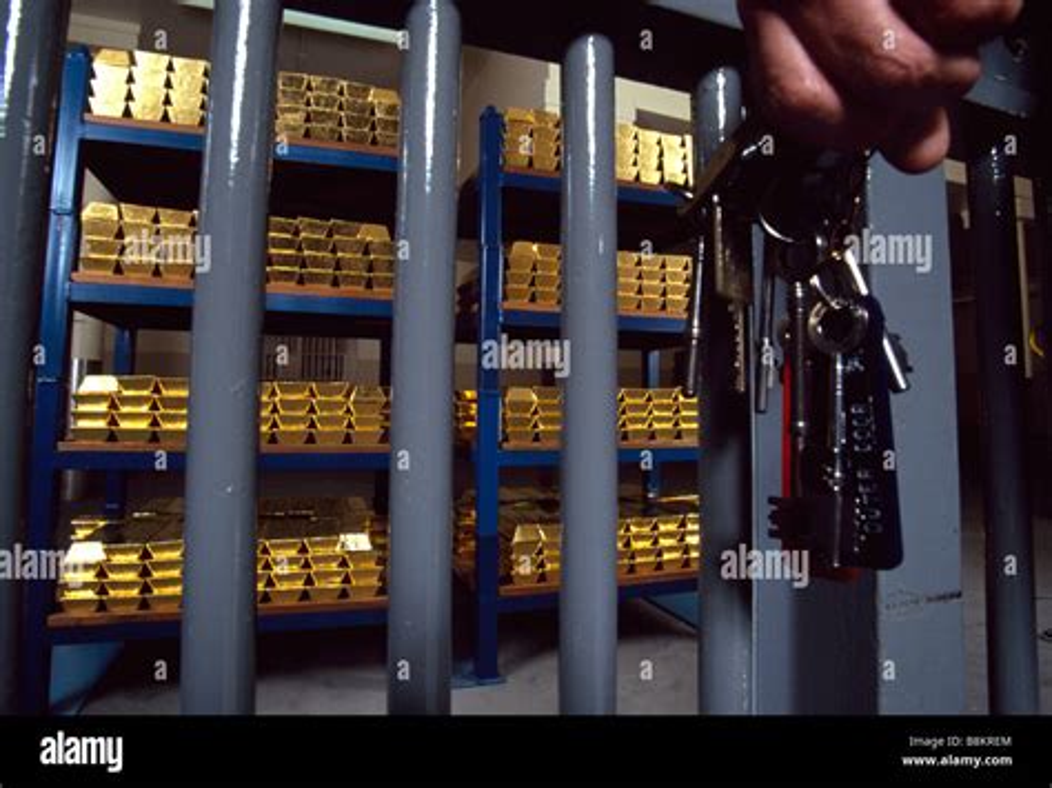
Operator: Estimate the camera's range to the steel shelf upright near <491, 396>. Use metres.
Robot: 1.977 metres
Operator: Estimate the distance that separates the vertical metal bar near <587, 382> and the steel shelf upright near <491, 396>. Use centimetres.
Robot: 133.8 centimetres
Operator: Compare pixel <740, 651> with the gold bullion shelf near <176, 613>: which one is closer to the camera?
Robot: pixel <740, 651>
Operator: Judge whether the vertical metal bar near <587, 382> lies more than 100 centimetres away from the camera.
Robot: no
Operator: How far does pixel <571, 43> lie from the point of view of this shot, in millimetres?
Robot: 675 millimetres
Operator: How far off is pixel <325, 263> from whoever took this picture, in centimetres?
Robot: 195.6 centimetres
